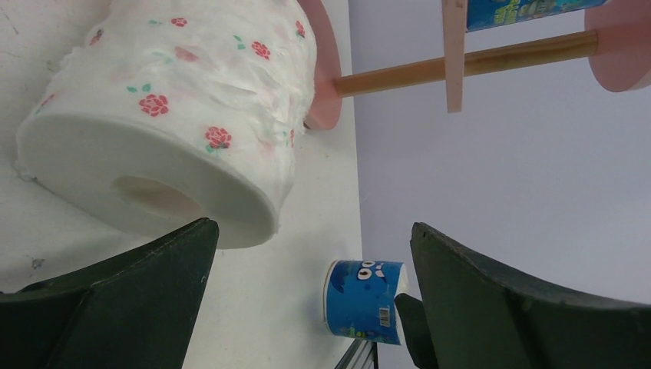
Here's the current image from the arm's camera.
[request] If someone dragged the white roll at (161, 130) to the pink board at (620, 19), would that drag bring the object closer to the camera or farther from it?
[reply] farther
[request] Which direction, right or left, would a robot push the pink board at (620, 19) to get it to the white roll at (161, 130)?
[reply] left
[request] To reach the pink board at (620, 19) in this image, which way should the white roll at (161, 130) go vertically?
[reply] up
